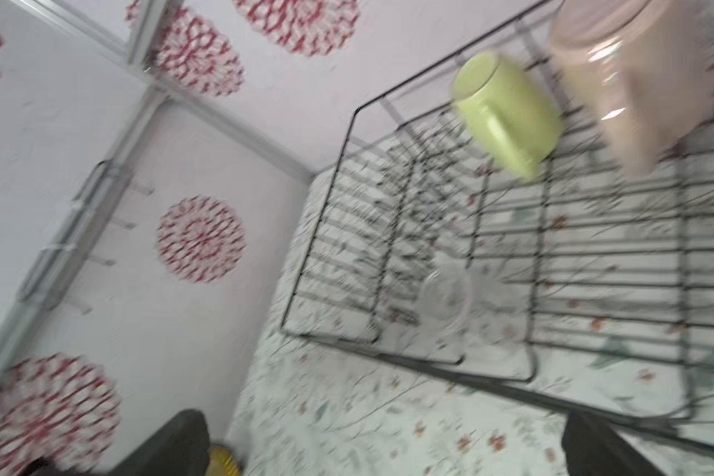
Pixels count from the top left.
- Would a person facing the camera see the pale yellow-green handled mug at (508, 112) to the right of the cup at (627, 52)?
[A] yes
[B] no
- A
- Which would a vertical shutter slit moving right-to-left across the frame expose first, the cup at (627, 52) or the pale yellow-green handled mug at (508, 112)?
[A] the cup
[B] the pale yellow-green handled mug
- A
